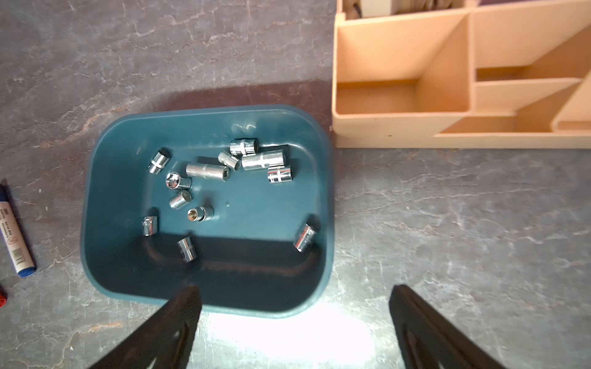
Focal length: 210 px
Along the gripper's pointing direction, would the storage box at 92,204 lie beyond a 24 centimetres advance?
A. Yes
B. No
B

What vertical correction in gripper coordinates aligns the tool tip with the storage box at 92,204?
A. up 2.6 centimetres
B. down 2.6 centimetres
B

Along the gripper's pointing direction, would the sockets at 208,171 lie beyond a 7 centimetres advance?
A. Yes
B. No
A

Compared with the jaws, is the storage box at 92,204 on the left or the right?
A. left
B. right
A

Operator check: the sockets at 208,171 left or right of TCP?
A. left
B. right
A

